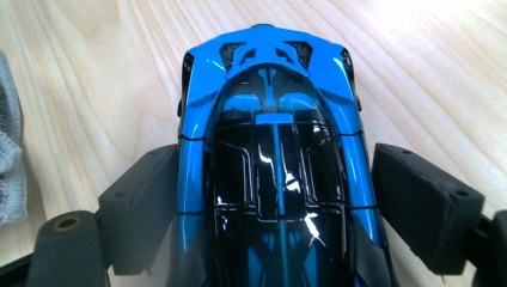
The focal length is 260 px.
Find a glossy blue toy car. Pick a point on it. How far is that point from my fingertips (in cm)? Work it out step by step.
Where the fingertips would meet: at (273, 158), depth: about 11.2 cm
Glossy blue toy car: at (280, 227), depth: about 6.6 cm
Ahead = object depth - fingertip depth = 6.6 - 11.2 = -4.6 cm
Right of the fingertips: about -0.2 cm
Down from the fingertips: about 1.5 cm
Straight-line distance = sqrt(ahead^2 + right^2 + down^2) = sqrt((-4.6)^2 + (-0.2)^2 + 1.5^2) = 4.8 cm
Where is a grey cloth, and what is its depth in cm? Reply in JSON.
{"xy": [13, 183], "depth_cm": 8.8}
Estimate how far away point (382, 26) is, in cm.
14.1
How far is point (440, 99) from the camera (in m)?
0.121
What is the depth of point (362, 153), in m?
0.084
